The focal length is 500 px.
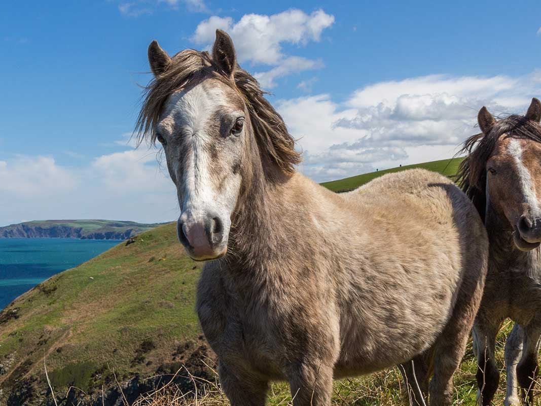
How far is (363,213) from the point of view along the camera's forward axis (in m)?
3.62

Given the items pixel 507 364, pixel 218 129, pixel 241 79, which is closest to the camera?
pixel 218 129

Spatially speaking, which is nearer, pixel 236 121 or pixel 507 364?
pixel 236 121

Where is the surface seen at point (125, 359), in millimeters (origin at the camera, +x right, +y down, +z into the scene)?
(-8601, 9280, 28949)

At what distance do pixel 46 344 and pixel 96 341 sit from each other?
211 inches

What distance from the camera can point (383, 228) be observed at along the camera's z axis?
3.57 metres

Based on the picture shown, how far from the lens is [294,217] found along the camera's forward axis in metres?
3.10

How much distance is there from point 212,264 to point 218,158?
85 cm

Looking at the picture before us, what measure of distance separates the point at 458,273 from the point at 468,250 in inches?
11.4

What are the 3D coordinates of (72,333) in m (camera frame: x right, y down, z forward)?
(-13.84, 9.06, 33.75)

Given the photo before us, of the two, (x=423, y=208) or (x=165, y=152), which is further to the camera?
(x=423, y=208)

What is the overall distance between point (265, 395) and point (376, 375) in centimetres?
362

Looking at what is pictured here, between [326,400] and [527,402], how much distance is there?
9.36 feet

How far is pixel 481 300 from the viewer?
14.8 feet

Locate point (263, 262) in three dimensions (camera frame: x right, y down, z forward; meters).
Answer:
(-0.04, 0.34, 2.85)

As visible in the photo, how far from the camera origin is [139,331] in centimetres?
3062

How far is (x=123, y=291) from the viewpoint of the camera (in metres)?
38.7

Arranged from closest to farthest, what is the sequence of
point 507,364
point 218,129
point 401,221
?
point 218,129
point 401,221
point 507,364

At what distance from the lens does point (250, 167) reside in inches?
114

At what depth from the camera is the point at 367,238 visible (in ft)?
11.2

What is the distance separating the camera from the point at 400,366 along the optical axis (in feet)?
16.9

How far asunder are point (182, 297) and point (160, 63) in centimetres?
3145
